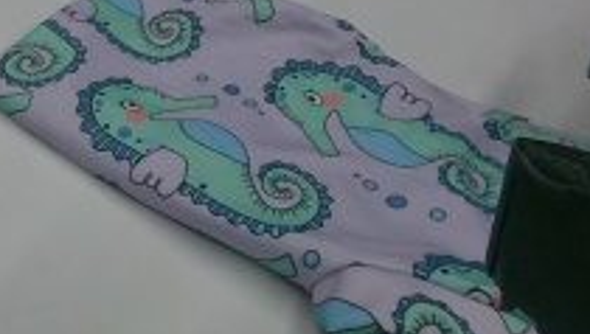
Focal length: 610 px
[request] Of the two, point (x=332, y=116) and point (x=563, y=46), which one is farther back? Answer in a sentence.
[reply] Between point (x=332, y=116) and point (x=563, y=46), the one lying at greater depth is point (x=563, y=46).
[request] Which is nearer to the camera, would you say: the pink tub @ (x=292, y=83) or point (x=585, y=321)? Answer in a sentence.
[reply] I don't see a pink tub.
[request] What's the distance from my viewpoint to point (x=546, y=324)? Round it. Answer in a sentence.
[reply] Point (x=546, y=324) is at a depth of 3 inches.
